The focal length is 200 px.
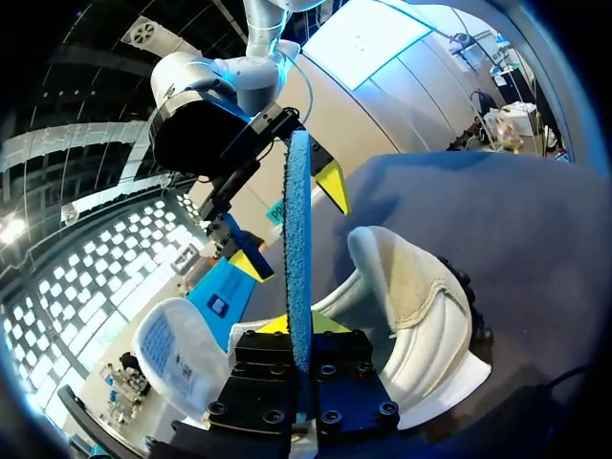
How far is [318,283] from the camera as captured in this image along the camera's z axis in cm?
34.2

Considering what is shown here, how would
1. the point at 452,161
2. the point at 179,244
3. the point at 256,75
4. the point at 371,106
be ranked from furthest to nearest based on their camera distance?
the point at 179,244
the point at 371,106
the point at 452,161
the point at 256,75

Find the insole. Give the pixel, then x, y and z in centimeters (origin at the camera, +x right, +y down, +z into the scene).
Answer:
[298,249], at (-0.2, 0.5, 6.4)

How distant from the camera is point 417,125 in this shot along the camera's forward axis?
66.50 inches

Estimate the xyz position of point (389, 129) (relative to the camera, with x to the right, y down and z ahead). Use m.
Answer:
(0.872, -1.074, 1.741)

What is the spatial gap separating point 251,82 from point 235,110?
0.459 feet

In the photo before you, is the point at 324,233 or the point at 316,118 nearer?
the point at 324,233

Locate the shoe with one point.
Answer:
(421, 306)

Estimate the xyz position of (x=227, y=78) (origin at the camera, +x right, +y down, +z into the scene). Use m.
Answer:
(-0.117, -0.236, 0.222)

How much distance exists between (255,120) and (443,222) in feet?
0.779

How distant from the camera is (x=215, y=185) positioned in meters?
0.181

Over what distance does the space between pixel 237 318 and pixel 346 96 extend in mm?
2027

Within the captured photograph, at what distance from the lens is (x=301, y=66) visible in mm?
1519

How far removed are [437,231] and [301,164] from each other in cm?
21.8

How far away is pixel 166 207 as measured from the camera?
5796mm

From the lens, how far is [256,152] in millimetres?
170

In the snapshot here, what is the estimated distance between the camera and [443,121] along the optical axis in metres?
1.616

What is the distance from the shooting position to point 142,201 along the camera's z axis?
5285mm

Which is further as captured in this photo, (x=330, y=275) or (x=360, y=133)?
(x=360, y=133)
